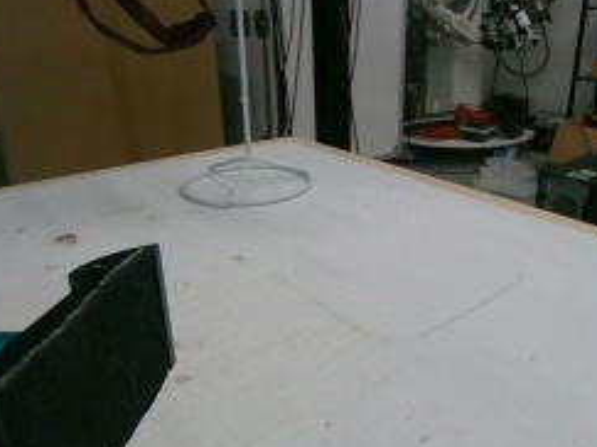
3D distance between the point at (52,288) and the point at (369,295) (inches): 8.7
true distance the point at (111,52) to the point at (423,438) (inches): 67.9
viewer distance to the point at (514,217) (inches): 18.5
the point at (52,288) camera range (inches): 15.4
